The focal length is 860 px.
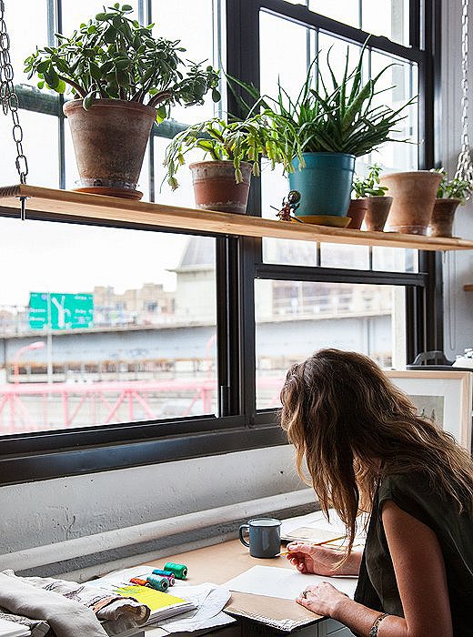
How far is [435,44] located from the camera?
370 cm

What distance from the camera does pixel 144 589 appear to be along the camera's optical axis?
2047 millimetres

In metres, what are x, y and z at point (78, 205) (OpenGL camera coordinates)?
(-0.37, 0.27, -2.03)

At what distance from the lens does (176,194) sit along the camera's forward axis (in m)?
2.79

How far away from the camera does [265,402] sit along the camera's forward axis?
304cm

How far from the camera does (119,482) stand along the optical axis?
8.02 ft

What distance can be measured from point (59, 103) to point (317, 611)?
1.52m

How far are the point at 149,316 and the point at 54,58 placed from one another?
1.05m

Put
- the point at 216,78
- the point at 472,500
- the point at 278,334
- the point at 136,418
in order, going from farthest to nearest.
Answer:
the point at 278,334 → the point at 136,418 → the point at 216,78 → the point at 472,500

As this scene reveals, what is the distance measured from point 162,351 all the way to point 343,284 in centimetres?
91

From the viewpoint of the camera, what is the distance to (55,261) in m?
2.52

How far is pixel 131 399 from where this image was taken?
9.48ft

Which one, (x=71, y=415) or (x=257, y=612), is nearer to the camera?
(x=257, y=612)

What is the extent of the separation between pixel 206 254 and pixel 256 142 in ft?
1.86

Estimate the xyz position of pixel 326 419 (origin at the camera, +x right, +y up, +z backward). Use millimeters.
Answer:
(197, -221, -1901)

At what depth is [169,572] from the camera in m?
2.20

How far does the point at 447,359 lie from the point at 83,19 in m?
1.99

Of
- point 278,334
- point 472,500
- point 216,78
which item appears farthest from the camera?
point 278,334

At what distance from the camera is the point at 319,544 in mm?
2391

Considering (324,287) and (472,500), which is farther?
(324,287)

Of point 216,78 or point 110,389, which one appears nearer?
point 216,78

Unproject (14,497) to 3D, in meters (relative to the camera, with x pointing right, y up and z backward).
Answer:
(-0.57, -0.46, -2.21)

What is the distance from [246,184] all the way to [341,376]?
78 centimetres
